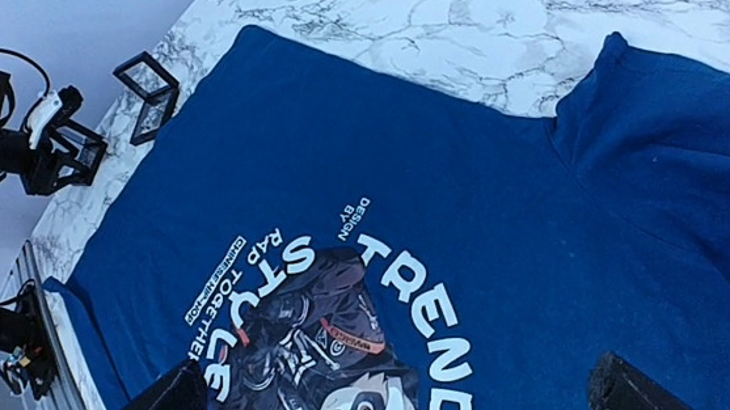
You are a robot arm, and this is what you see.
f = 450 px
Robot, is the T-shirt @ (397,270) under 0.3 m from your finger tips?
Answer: yes
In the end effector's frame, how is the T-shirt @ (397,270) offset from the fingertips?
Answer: 0.003 m right, 0.104 m down, 0.173 m forward
